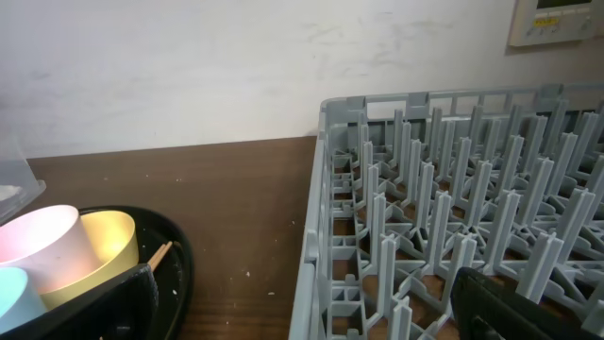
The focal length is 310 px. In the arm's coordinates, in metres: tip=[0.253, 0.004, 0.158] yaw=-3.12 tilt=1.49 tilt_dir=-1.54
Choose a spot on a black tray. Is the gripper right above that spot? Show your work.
Black tray: at (158, 230)
Going straight down, the gripper lands: below the picture
Error right in the picture ~ -0.197 m
Error up in the picture ~ 0.231 m
Picture right, in the arm's axes = (cos(yaw), sin(yaw)) = (cos(-3.12), sin(-3.12)) = (-1.000, -0.022)
Picture up, in the arm's axes = (-sin(yaw), cos(yaw)) = (0.022, -1.000)
Move = error right * picture right + error up * picture up = -0.197 * (-1.000, -0.022) + 0.231 * (0.022, -1.000) = (0.202, -0.227) m
Goal = tip + move = (0.253, 0.004) + (0.202, -0.227) = (0.455, -0.223) m
Distance to move = sqrt(0.202**2 + (-0.227)**2) = 0.304 m
Lined up (within 0.02 m)? 0.304 >= 0.02, so no
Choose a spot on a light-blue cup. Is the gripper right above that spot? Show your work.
Light-blue cup: at (22, 306)
Going straight down, the gripper lands: below the picture
Error right in the picture ~ -0.205 m
Error up in the picture ~ 0.073 m
Picture right, in the arm's axes = (cos(yaw), sin(yaw)) = (cos(-3.12), sin(-3.12)) = (-1.000, -0.022)
Picture up, in the arm's axes = (-sin(yaw), cos(yaw)) = (0.022, -1.000)
Move = error right * picture right + error up * picture up = -0.205 * (-1.000, -0.022) + 0.073 * (0.022, -1.000) = (0.207, -0.068) m
Goal = tip + move = (0.253, 0.004) + (0.207, -0.068) = (0.460, -0.064) m
Distance to move = sqrt(0.207**2 + (-0.068)**2) = 0.218 m
Lined up (within 0.02 m)? 0.218 >= 0.02, so no
